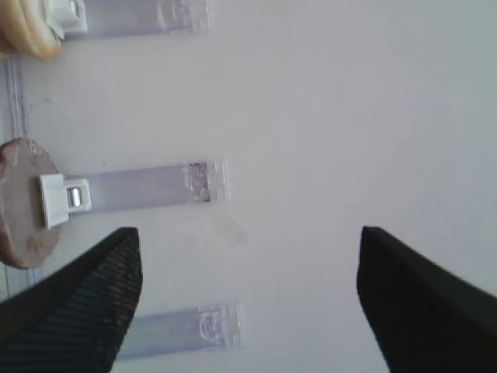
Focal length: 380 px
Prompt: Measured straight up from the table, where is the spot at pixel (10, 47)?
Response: 5.3 cm

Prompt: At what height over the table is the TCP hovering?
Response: 21.3 cm

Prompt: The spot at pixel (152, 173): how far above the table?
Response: 0.0 cm

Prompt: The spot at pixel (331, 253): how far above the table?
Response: 0.0 cm

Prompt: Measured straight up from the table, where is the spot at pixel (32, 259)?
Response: 6.5 cm

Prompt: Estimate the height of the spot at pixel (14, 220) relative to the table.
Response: 8.1 cm

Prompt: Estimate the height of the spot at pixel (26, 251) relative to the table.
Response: 7.2 cm

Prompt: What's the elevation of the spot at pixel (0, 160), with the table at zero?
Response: 8.3 cm

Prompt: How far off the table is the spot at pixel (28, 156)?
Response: 5.5 cm

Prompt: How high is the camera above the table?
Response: 33.4 cm

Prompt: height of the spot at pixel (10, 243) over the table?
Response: 8.7 cm

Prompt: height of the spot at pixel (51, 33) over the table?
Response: 3.2 cm

